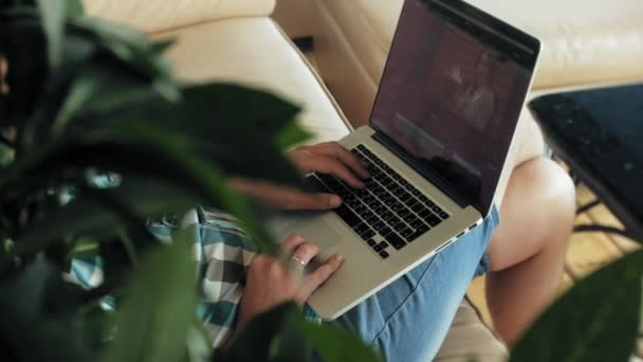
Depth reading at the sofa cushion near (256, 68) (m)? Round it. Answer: Roughly 1.8 metres from the viewpoint.
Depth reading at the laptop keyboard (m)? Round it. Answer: Roughly 1.6 metres from the viewpoint.
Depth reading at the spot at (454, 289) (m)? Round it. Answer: Roughly 1.5 metres from the viewpoint.
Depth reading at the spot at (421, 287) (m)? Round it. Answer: Roughly 1.5 metres from the viewpoint.
